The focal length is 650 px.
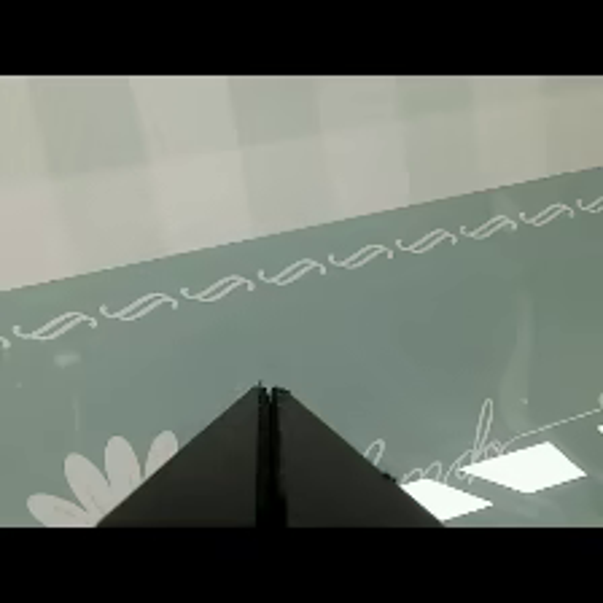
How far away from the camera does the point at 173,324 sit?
0.904 feet

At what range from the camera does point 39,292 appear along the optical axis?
25.6 centimetres

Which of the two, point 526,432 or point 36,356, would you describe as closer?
point 36,356

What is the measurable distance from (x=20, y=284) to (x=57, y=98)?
73 millimetres

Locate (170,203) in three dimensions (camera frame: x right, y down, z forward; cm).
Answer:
(-4.5, -4.5, 26.7)

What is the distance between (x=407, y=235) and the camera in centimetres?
30.4

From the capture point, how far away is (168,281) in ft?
0.89

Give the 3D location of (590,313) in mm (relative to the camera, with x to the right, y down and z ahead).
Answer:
(165, 1, 345)

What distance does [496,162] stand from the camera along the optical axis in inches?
12.29

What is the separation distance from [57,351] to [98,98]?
102 mm

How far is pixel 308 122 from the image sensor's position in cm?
27.9

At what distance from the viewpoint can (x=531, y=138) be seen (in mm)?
316

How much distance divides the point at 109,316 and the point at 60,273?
0.084 ft

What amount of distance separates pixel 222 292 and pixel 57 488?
0.11m

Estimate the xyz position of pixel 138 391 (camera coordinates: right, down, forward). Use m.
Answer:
(-0.061, 0.034, 0.275)

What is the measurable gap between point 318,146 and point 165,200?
0.07m

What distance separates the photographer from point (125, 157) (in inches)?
10.16

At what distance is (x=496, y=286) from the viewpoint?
1.062 ft

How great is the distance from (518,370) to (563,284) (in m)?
0.05
